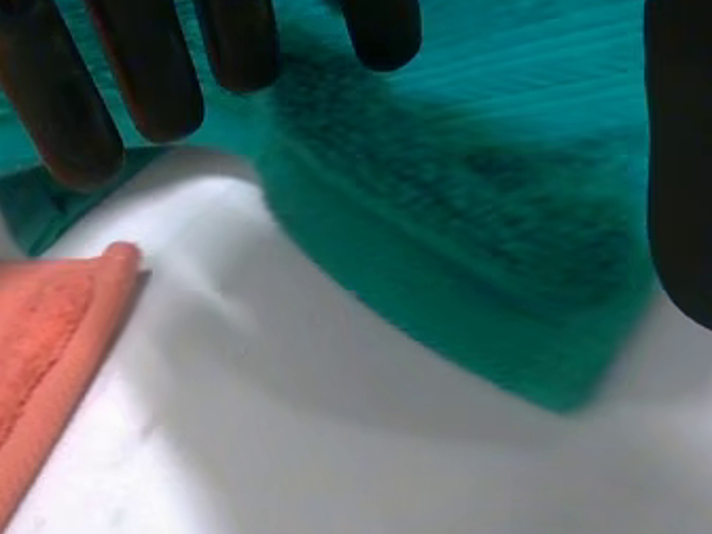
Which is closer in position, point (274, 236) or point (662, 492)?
point (662, 492)

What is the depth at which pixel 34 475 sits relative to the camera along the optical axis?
0.574ft

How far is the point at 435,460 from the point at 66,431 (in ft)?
0.280

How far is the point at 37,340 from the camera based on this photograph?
20.2cm

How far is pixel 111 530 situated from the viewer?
0.516 feet

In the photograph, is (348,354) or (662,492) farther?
(348,354)

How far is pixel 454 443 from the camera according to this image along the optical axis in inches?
5.59

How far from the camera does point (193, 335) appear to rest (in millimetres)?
182

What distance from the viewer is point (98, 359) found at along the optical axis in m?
0.190

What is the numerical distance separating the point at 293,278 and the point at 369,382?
3.4cm

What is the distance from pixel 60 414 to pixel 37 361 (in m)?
0.020

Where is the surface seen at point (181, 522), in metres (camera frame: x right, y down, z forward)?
(-0.032, 0.047, 0.151)

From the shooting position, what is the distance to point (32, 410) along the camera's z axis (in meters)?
0.185

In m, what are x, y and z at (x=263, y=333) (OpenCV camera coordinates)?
(-0.019, 0.014, 0.172)

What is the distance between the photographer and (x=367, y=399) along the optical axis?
0.152 metres

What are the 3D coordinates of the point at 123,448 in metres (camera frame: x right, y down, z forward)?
(-0.047, 0.037, 0.169)

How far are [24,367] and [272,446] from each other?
0.078 meters

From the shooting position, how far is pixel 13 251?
0.254 metres

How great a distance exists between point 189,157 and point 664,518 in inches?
6.15
